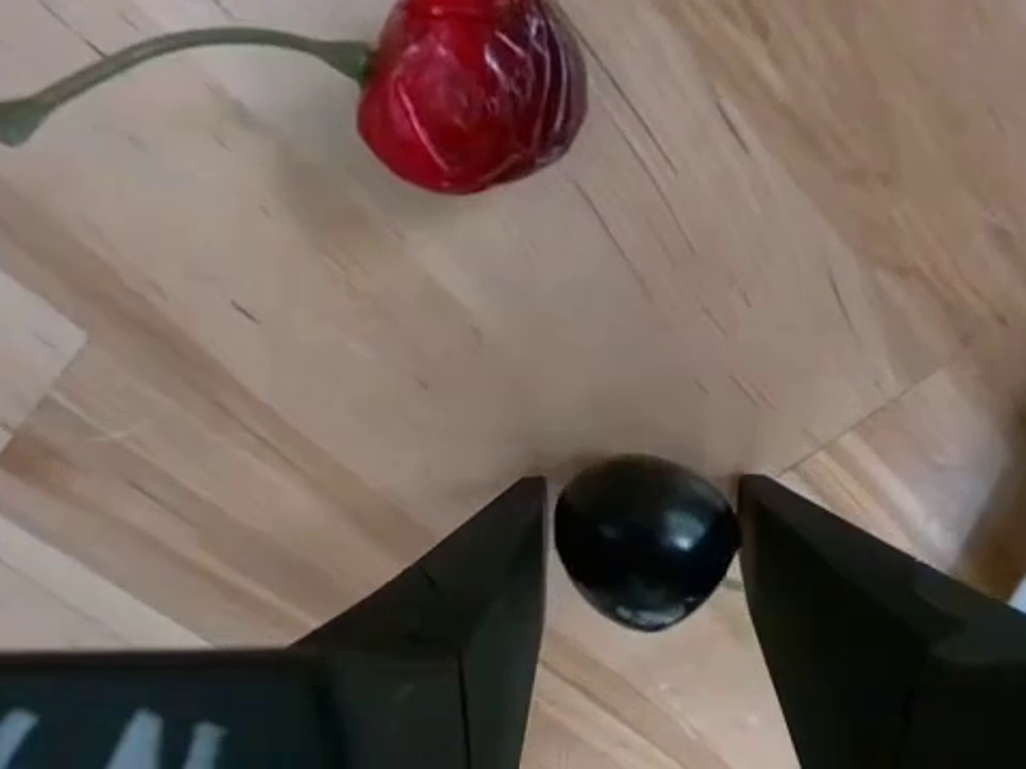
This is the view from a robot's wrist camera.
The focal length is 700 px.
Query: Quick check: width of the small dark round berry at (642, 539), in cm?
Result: About 2.5 cm
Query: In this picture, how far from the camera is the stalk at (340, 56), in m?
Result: About 0.081 m
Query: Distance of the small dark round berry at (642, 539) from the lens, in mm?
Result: About 94 mm
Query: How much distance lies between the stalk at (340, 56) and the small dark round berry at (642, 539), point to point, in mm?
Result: About 71 mm
